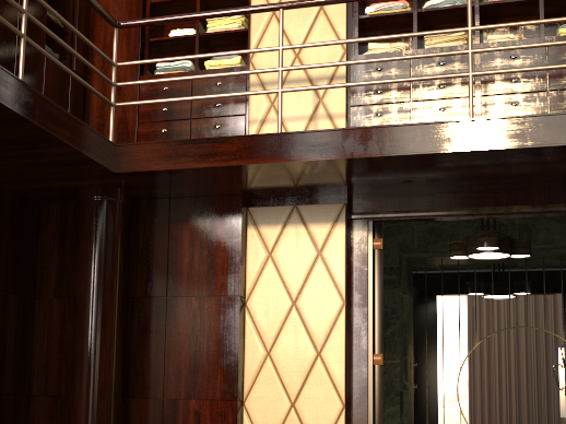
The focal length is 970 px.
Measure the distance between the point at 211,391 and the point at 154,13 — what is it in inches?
103

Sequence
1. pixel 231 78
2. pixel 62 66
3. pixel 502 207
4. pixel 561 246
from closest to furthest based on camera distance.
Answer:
pixel 62 66, pixel 502 207, pixel 231 78, pixel 561 246

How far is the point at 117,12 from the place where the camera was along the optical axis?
21.1 ft

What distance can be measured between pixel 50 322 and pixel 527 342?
3.45 meters

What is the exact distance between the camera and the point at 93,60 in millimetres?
6402

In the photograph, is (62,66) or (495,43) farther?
(495,43)

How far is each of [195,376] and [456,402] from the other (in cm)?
242

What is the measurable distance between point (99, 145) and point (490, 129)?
1996 millimetres

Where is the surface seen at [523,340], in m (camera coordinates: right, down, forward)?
(1.73, 0.93, 7.20)

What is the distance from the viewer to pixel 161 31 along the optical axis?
6.65 m

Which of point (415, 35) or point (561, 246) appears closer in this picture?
point (415, 35)

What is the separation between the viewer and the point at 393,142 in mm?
4974

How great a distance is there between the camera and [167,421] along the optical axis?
5616 millimetres

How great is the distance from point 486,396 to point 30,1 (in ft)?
13.8

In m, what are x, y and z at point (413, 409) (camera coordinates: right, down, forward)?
(0.96, 1.47, 7.28)

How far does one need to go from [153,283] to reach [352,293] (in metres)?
1.19

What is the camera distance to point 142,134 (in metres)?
6.21

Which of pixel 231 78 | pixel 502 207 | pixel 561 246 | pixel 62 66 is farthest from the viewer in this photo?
pixel 561 246

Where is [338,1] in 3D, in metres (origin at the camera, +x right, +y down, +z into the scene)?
(0.28, -1.11, 5.24)

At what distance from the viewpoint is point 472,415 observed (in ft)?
23.5

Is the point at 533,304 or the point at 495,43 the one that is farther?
the point at 533,304

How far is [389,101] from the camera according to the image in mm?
5865

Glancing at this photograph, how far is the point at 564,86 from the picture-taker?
222 inches
